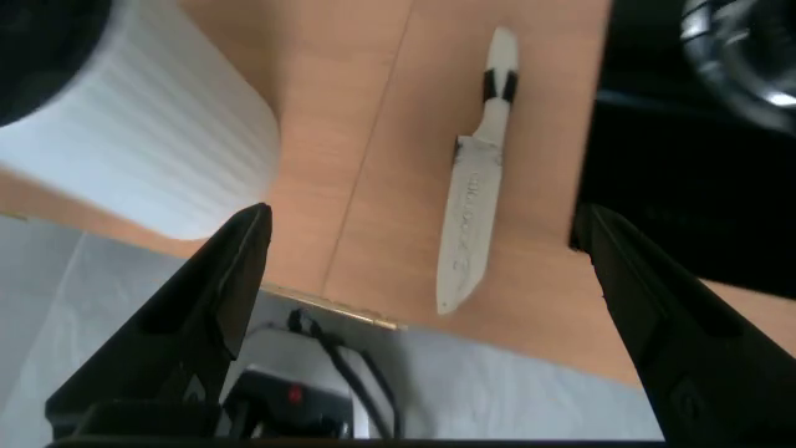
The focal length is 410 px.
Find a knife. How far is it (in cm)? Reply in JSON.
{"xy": [476, 205], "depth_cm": 36.7}
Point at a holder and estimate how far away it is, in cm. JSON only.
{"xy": [149, 137], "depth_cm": 24.9}
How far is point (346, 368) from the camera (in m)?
1.10
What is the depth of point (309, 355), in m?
1.09
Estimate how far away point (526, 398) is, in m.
1.03
